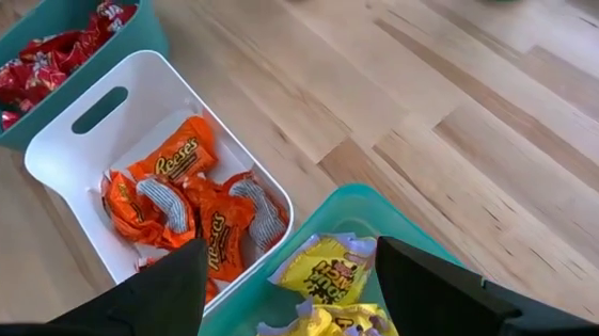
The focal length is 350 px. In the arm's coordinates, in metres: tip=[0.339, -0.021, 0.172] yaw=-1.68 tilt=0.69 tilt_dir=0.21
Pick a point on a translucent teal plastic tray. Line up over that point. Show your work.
Translucent teal plastic tray: pixel (356, 211)
Going straight down, the gripper lands at: (331, 275)
Error right in the image ≈ 0.021 m
Error up in the image ≈ 0.049 m
Image right, in the arm's axes = (cos(yaw), sin(yaw)) = (cos(-1.68), sin(-1.68)) = (-0.109, -0.994)
Image up, in the arm's axes = (-sin(yaw), cos(yaw)) = (0.994, -0.109)
Move = error right · image right + error up · image up = 0.021 · (-0.109, -0.994) + 0.049 · (0.994, -0.109) = (0.046, -0.026) m
Goal = tip + move = (0.339, -0.021) + (0.046, -0.026) = (0.385, -0.047) m
Distance to move = √(0.046² + (-0.026)²) = 0.053 m
Lined up before the move (within 0.02 m)? 0.053 ≥ 0.02, so no
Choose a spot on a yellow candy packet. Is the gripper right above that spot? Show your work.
Yellow candy packet: pixel (325, 271)
Going straight down, the gripper lands at: (331, 275)
Error right in the image ≈ -0.003 m
Error up in the image ≈ 0.004 m
Image right, in the arm's axes = (cos(yaw), sin(yaw)) = (cos(-1.68), sin(-1.68)) = (-0.109, -0.994)
Image up, in the arm's axes = (-sin(yaw), cos(yaw)) = (0.994, -0.109)
Move = error right · image right + error up · image up = -0.003 · (-0.109, -0.994) + 0.004 · (0.994, -0.109) = (0.004, 0.003) m
Goal = tip + move = (0.339, -0.021) + (0.004, 0.003) = (0.343, -0.018) m
Distance to move = √(0.004² + 0.003²) = 0.005 m
Lined up (within 0.02 m)? 0.005 < 0.02, so yes
